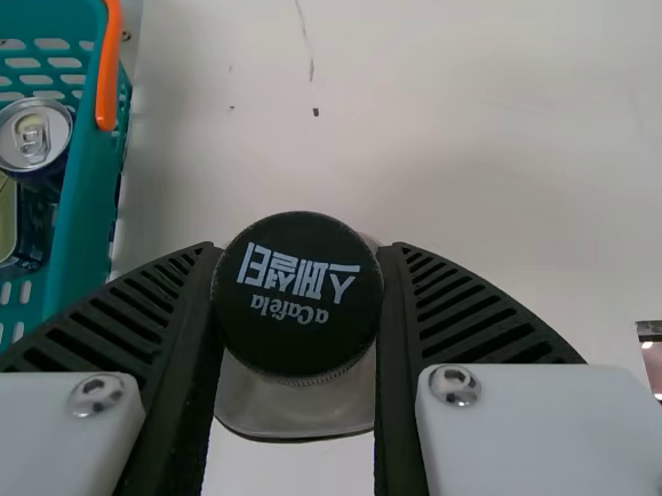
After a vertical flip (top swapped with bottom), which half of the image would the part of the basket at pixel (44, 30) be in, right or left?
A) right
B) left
B
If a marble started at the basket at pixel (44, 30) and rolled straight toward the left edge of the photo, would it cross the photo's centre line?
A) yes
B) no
B
